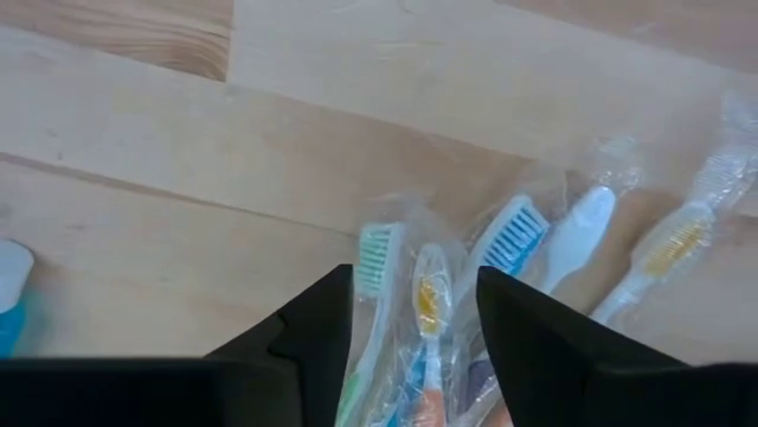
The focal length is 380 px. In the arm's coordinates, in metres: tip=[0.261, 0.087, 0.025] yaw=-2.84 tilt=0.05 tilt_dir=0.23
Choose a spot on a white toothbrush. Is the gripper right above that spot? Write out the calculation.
White toothbrush: pixel (580, 230)
Spot straight below the gripper: (412, 231)
Gap right in the image ≈ 0.059 m
Gap up in the image ≈ 0.004 m
Image right, in the arm's axes = (cos(yaw), sin(yaw)) = (cos(-2.84), sin(-2.84)) = (-0.955, -0.297)
Image up, in the arm's axes = (-sin(yaw), cos(yaw)) = (0.297, -0.955)
Move = gap right · image right + gap up · image up = 0.059 · (-0.955, -0.297) + 0.004 · (0.297, -0.955) = (-0.055, -0.021) m
Goal = tip + move = (0.261, 0.087) + (-0.055, -0.021) = (0.206, 0.066) m
Length of the move = √((-0.055)² + (-0.021)²) = 0.059 m
Lined up (within 0.02 m)? 0.059 ≥ 0.02, so no
